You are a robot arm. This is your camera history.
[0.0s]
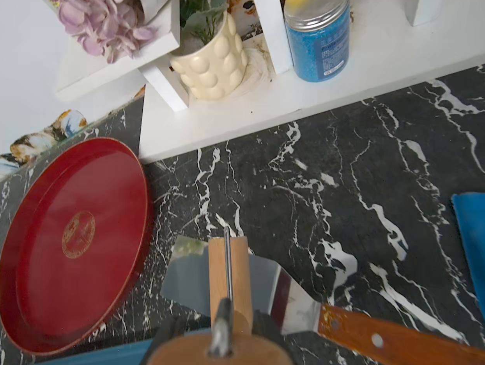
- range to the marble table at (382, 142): 29.5 centimeters
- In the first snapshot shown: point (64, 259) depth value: 39.3 centimeters
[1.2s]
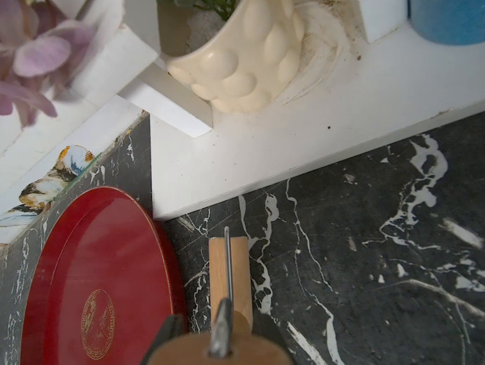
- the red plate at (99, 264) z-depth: 32.8 centimeters
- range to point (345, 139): 18.6 centimeters
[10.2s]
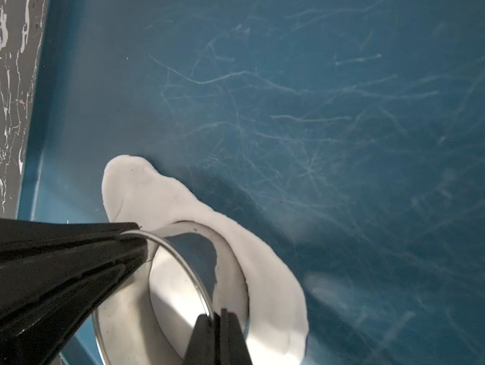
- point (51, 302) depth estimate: 9.1 centimeters
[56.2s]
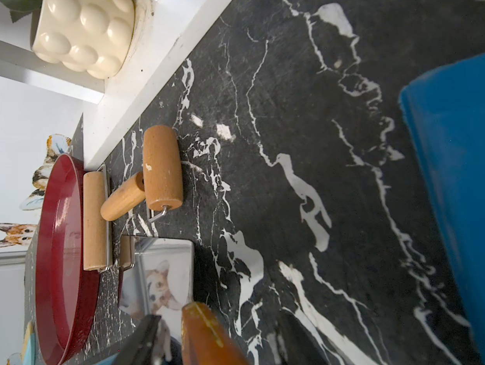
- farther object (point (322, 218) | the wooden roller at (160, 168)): the wooden roller at (160, 168)
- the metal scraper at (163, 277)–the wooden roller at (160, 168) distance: 7.9 centimeters
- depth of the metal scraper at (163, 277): 19.9 centimeters
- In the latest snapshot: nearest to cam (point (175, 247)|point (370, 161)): point (370, 161)
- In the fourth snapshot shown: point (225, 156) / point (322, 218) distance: 7.8 centimeters
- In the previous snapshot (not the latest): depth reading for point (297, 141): 10.8 centimeters
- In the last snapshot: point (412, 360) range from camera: 10.3 centimeters
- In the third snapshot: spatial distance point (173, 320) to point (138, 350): 2.1 centimeters
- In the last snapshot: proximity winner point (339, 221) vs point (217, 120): point (339, 221)
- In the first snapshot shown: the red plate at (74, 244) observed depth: 39.5 centimeters
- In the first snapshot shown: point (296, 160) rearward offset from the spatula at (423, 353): 15.8 centimeters
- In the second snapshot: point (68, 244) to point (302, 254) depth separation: 17.4 centimeters
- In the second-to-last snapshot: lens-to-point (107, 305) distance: 12.6 centimeters
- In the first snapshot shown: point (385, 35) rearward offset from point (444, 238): 7.5 centimeters
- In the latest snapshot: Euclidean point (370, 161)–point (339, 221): 2.8 centimeters
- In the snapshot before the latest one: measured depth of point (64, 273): 8.9 centimeters
